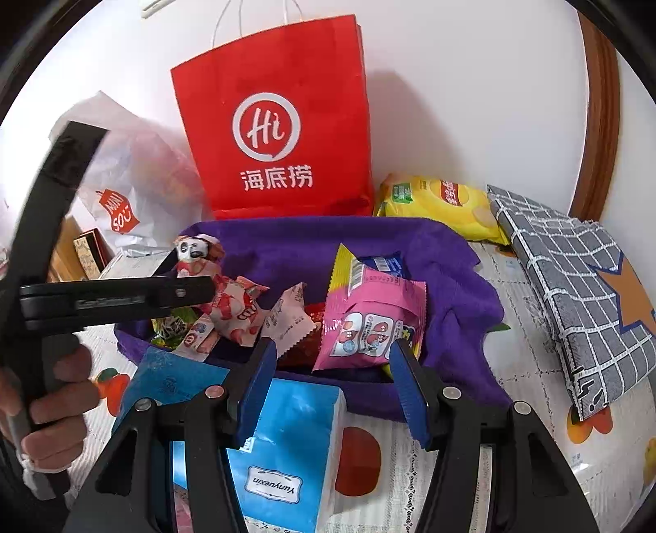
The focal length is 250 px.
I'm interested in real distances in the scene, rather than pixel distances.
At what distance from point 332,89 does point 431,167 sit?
0.741ft

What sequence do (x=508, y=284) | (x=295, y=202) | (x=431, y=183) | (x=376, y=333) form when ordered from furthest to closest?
(x=431, y=183)
(x=295, y=202)
(x=508, y=284)
(x=376, y=333)

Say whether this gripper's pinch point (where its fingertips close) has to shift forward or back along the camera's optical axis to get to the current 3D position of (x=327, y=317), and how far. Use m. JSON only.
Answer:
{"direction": "forward", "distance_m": 0.042}

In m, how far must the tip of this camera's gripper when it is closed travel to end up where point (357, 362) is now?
0.037

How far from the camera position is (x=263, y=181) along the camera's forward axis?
285 millimetres

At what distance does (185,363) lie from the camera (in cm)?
14.0

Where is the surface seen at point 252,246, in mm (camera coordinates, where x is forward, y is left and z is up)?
(319, 106, 43)

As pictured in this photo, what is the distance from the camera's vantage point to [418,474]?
0.410 feet

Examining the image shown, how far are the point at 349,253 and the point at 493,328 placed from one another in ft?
0.501

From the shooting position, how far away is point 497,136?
0.298m

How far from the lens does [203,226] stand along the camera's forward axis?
32.9 centimetres

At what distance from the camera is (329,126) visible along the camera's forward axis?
226 mm

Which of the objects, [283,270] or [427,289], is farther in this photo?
[283,270]

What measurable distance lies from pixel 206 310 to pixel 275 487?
141 millimetres

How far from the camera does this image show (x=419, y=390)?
76mm

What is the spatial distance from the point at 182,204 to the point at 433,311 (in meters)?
0.361

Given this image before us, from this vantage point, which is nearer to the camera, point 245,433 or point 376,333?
point 245,433

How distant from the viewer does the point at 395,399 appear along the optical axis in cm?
14.2

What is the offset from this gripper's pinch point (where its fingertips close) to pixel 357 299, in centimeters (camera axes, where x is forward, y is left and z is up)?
(3.3, -1.4, 2.4)

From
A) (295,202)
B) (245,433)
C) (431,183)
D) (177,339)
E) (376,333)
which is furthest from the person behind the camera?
(431,183)

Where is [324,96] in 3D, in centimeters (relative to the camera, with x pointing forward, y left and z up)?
(20.4, 0.9, 18.2)

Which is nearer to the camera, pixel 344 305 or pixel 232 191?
pixel 344 305

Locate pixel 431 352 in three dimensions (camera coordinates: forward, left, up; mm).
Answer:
(168, -71, -53)

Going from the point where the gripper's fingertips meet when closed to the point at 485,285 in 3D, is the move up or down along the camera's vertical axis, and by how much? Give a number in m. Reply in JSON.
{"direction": "up", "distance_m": 0.031}

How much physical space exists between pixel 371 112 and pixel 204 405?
39.3cm

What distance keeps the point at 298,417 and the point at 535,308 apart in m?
0.257

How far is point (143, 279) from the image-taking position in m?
0.095
